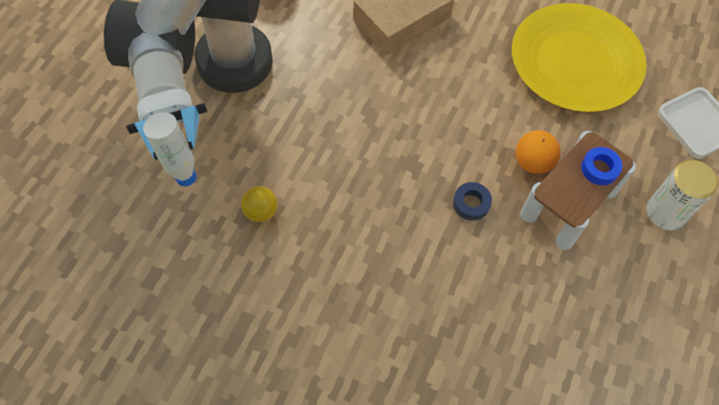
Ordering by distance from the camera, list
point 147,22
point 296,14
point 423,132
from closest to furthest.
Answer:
1. point 147,22
2. point 423,132
3. point 296,14

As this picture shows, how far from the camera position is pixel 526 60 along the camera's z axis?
4.410ft

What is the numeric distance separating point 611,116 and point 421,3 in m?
0.392

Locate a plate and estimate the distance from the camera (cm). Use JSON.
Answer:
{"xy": [578, 57], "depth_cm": 136.1}

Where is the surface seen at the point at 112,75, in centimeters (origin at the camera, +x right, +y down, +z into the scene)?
(-43.8, -22.6, 132.2)

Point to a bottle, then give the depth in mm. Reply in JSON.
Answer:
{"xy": [171, 147], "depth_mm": 994}

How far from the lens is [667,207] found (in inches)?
45.72

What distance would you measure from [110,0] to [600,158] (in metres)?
0.929

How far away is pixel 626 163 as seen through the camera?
3.827ft

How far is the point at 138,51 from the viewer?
1105 millimetres

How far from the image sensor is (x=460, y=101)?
1.315 m

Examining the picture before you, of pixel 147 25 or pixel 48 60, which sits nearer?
pixel 147 25

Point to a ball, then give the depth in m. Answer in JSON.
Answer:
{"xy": [259, 204], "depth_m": 1.156}

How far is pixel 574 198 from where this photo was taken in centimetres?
113.7

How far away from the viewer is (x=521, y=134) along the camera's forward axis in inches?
50.70

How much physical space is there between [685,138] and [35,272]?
108.9cm

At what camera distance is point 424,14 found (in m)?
1.337

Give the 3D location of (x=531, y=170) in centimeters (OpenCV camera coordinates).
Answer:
(28.2, -5.2, 122.2)

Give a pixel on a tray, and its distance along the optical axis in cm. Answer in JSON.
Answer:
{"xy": [693, 121], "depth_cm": 130.5}

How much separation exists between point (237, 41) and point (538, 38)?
1.800 ft

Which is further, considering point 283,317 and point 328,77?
point 328,77
